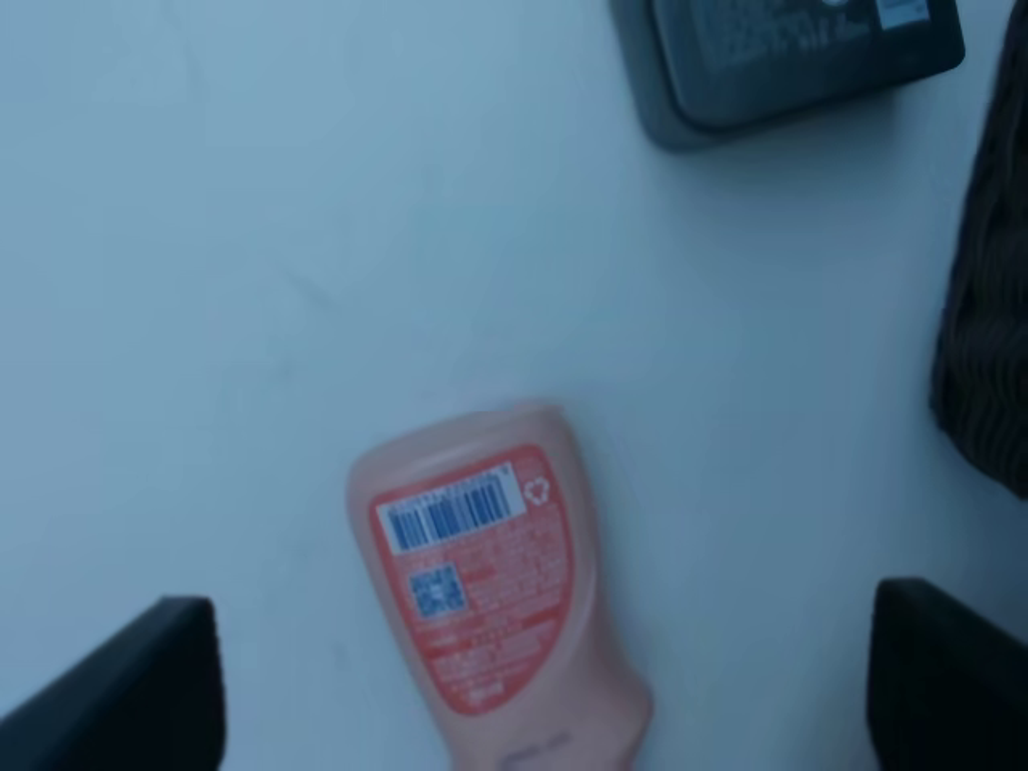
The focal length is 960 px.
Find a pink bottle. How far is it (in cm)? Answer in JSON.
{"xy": [482, 579], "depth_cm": 21.3}
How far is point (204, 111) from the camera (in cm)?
22.2
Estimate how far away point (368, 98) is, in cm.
22.4
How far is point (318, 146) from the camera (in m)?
0.225
